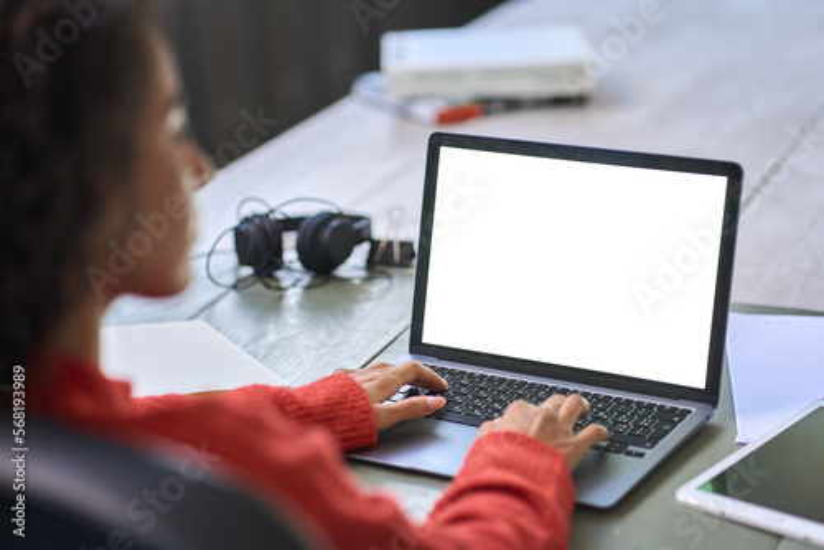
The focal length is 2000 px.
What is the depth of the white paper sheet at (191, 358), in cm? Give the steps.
Edges: (102, 371), (258, 360)
Actual span parallel to the image plane ≈ 14.9 cm
Span in pixels = √((258 − 102)² + (371 − 360)²) = 156 px
Distance from the camera = focal length × actual span / span in pixels = 2000 × 14.9 / 156 = 191.0 cm
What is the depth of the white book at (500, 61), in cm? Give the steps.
Edges: (380, 61), (592, 61)
Actual span parallel to the image plane ≈ 29.6 cm
Span in pixels = 592 − 380 = 212 px
Distance from the camera = focal length × actual span / span in pixels = 2000 × 29.6 / 212 = 279.2 cm
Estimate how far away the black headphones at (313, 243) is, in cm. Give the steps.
Edges: (234, 239), (370, 239)
Actual span parallel to the image plane ≈ 14.5 cm
Span in pixels = 370 − 234 = 136 px
Distance from the camera = focal length × actual span / span in pixels = 2000 × 14.5 / 136 = 213.2 cm
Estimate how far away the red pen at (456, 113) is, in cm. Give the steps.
Edges: (435, 117), (483, 109)
Actual span parallel to the image plane ≈ 6.6 cm
Span in pixels = √((483 − 435)² + (117 − 109)²) = 49 px
Distance from the camera = focal length × actual span / span in pixels = 2000 × 6.6 / 49 = 269.4 cm
